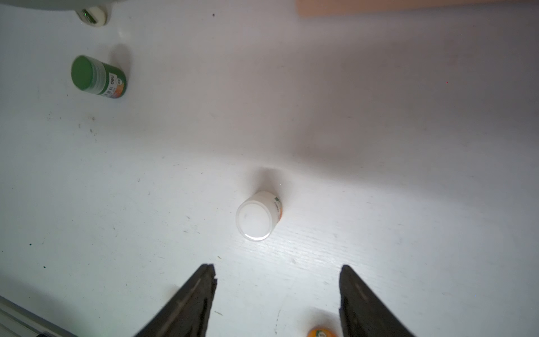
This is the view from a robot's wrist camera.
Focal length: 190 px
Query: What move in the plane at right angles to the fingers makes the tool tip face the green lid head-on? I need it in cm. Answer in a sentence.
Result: Shift 19.4 centimetres to the left and 8.7 centimetres up.
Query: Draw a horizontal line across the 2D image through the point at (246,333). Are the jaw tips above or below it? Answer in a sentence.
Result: In the 2D image, the jaw tips are above the point at (246,333).
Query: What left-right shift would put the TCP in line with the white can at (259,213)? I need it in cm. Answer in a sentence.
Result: I'd say 1.1 centimetres to the left.
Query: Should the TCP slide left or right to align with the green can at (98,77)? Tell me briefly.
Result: Left, no doubt.
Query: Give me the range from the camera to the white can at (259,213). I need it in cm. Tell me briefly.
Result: Depth: 15.4 centimetres.
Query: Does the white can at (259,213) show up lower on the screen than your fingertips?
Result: No.
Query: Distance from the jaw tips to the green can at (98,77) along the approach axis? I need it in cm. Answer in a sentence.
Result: It's 14.7 centimetres.
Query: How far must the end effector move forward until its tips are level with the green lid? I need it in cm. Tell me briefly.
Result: 14.8 centimetres along the approach axis.
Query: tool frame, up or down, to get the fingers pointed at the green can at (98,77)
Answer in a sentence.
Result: To aim directly at the green can at (98,77), the end effector must shift, in its own frame, up.
